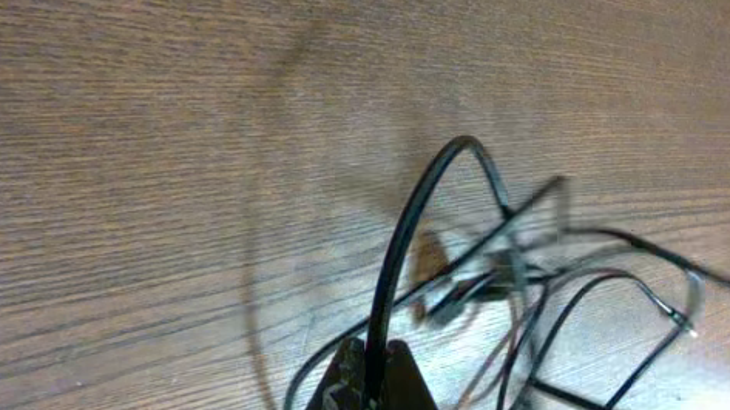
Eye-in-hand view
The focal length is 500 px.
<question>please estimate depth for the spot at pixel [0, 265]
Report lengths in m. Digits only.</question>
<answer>0.141</answer>
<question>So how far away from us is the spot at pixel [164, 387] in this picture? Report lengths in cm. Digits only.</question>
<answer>17.2</answer>
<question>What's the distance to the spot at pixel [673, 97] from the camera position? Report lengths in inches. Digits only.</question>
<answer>11.5</answer>
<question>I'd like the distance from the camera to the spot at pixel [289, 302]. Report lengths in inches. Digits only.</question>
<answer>7.5</answer>
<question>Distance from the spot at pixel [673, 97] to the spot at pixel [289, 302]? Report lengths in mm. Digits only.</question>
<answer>260</answer>
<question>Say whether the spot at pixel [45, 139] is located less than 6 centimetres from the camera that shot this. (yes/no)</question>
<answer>no</answer>
